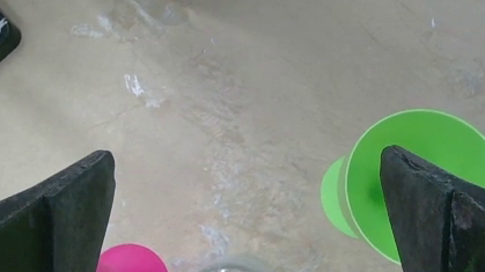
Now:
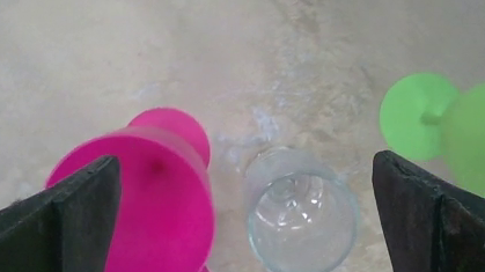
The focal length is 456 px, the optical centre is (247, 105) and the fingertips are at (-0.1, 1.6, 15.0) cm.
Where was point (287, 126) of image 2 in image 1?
[237, 236]
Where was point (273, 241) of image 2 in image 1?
out of view
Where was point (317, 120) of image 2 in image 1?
[264, 223]
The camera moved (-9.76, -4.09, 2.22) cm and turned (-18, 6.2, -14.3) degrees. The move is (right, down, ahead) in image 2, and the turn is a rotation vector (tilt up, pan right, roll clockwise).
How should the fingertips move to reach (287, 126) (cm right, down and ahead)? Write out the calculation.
Same point in image 1: (237, 236)
Lens distortion: small
Without the rotation = (237, 236) rotated by (18, -6.2, 14.3) degrees = (175, 79)
Shift in x = 175 - 287 = -112 px
Pixels from centre = 175 - 247 = -72 px
Depth = (focal length · move right - pixels from centre · move ahead) / shift = (456 · (-9.76) - (-72) · 2.22) / (-112) = (-4450.56 - (-159.84)) / (-112) = -4290.72 / (-112) = 38.3 cm
Right of the camera = (x - centre x) · depth / focal length = (287 - 247) · 38.3 / 456 = 3.4 cm
Down from the camera = (y - centre y) · depth / focal length = (126 - 105) · 38.3 / 456 = 1.8 cm
Offset = (right, down, depth) - fingertips = (3.4, 1.8, 38.3) - (-0.1, 1.6, 15.0) = (3.5, 0.2, 23.3) cm
Between the fingers? no
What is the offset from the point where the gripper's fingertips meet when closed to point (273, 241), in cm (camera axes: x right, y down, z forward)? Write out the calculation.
Same point in image 1: out of view, so can't triangulate
Depth ≈ 31.5 cm
Right of the camera = (x - centre x) · depth / focal length = (273 - 247) · 31.5 / 456 = 1.8 cm
Down from the camera = (y - centre y) · depth / focal length = (241 - 105) · 31.5 / 456 = 9.4 cm
Offset = (right, down, depth) - fingertips = (1.8, 9.4, 31.5) - (-0.1, 1.6, 15.0) = (1.9, 7.8, 16.5) cm
Between the fingers? no
